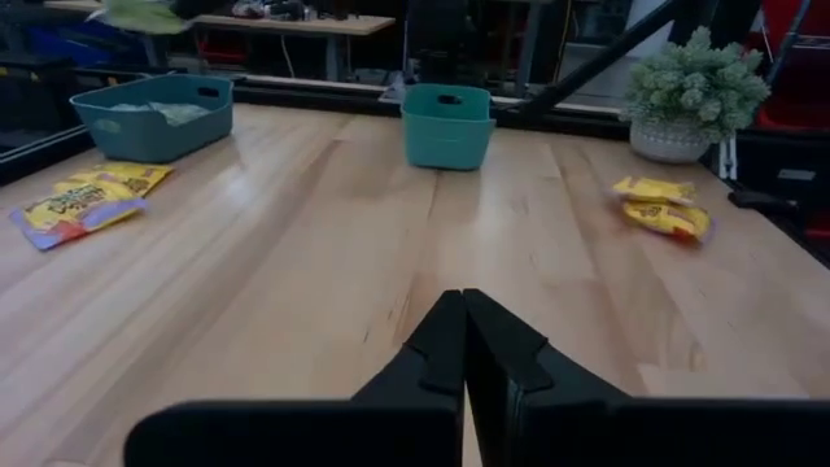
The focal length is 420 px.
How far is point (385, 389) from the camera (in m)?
0.060
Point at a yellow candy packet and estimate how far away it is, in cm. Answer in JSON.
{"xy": [678, 221], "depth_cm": 36.2}
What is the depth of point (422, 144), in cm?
45.5
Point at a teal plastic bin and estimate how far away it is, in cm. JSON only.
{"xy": [448, 123], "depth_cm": 43.5}
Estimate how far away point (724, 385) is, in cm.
23.5
